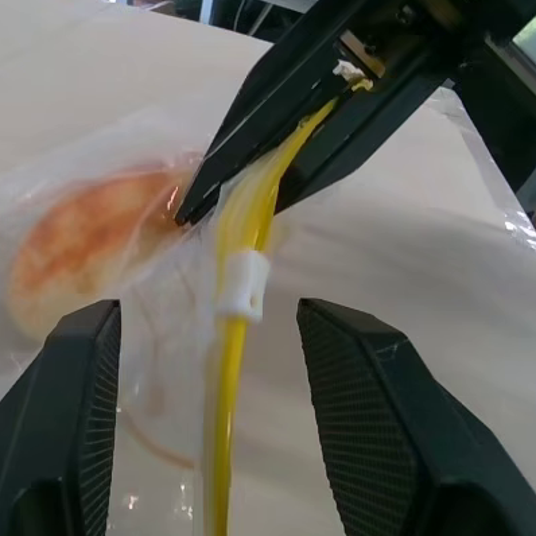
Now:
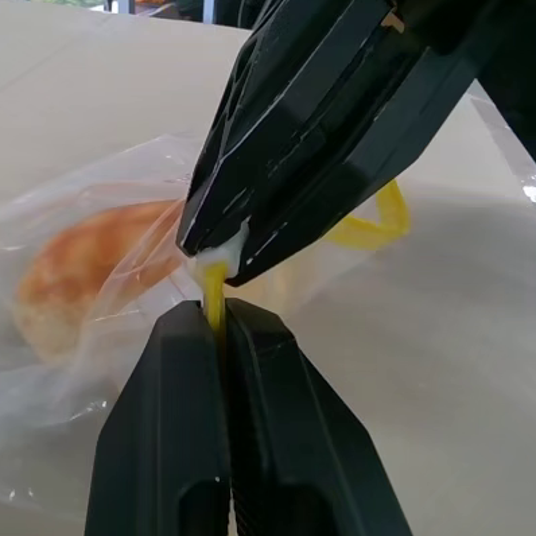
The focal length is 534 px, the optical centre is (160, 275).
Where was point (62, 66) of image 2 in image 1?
[54, 49]
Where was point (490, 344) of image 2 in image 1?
[465, 375]
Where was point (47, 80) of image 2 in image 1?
[37, 61]
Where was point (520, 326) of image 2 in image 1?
[494, 360]
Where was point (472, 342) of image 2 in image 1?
[447, 372]
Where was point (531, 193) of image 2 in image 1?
[512, 228]
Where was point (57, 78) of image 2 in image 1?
[47, 61]
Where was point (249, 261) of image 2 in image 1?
moved
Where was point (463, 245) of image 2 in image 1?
[444, 273]
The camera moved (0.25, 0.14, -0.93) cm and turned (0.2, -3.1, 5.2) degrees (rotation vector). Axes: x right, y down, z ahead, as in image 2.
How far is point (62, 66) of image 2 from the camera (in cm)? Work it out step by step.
Same point in image 1: (54, 49)
Lens distortion: small
Without the rotation = (54, 49) rotated by (-0.2, 3.1, -5.2) degrees = (64, 63)
Shift in y = 63 - 66 = -3 px, too small to triangulate
Depth by eye: about 42.2 cm
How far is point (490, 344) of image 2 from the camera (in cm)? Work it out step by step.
Same point in image 1: (465, 375)
Lens distortion: too large to triangulate
Depth by eye: about 21.5 cm
